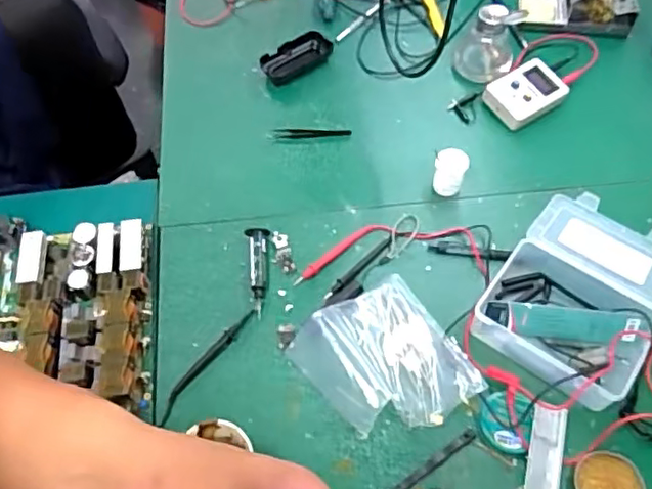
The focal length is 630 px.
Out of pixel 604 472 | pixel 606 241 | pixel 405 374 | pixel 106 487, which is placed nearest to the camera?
pixel 106 487

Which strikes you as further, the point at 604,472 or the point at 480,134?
the point at 480,134

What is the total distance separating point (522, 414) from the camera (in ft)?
2.173

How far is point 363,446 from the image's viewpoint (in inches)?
26.00

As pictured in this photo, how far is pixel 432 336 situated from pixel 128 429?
0.454 m

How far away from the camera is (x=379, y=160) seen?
84.2cm

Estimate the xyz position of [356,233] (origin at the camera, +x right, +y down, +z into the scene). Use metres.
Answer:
(0.038, -0.013, 0.790)

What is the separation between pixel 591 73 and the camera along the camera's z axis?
93.0cm

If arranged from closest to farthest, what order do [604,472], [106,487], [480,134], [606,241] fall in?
[106,487] < [604,472] < [606,241] < [480,134]

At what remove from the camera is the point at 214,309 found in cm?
73.8

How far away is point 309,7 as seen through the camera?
0.989m

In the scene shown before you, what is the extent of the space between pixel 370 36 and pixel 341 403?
56.8 centimetres

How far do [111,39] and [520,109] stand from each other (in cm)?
73.2

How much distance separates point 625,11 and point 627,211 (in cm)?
33.1

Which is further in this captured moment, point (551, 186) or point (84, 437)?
point (551, 186)

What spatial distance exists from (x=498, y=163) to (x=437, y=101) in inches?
5.21

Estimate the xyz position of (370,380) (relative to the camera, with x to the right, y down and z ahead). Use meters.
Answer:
(0.046, 0.144, 0.670)

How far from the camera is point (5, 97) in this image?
826mm

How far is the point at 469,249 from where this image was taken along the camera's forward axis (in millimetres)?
774

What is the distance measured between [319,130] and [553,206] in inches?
12.63

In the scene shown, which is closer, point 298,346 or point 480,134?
point 298,346

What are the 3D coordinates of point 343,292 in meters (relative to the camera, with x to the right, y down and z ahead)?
(0.020, 0.056, 0.737)

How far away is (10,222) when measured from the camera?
774 mm
